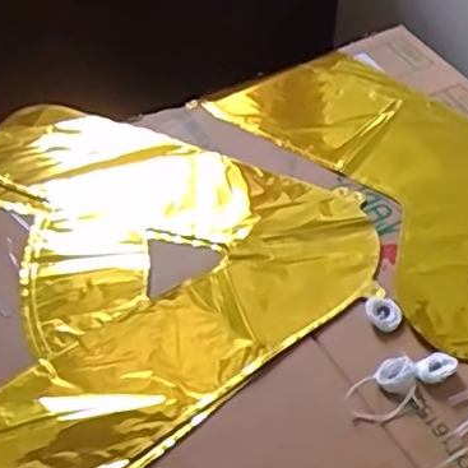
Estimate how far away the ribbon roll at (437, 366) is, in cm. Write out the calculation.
Opposite edges: (415, 367), (458, 367)
True size ~ 3.2 cm
Size in the image = 458 - 415 = 43 px
Focal length ~ 750 px
Depth = focal length * true size / size in the image = 750 * 3.2 / 43 = 55.8 cm
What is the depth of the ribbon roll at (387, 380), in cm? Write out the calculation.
Opposite edges: (350, 414), (415, 364)
True size ~ 5.9 cm
Size in the image = sqrt((415 - 350)**2 + (414 - 364)**2) = 82 px
Depth = focal length * true size / size in the image = 750 * 5.9 / 82 = 54.0 cm
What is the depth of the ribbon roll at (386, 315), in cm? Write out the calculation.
Opposite edges: (366, 315), (403, 315)
True size ~ 2.9 cm
Size in the image = 403 - 366 = 37 px
Depth = focal length * true size / size in the image = 750 * 2.9 / 37 = 58.8 cm
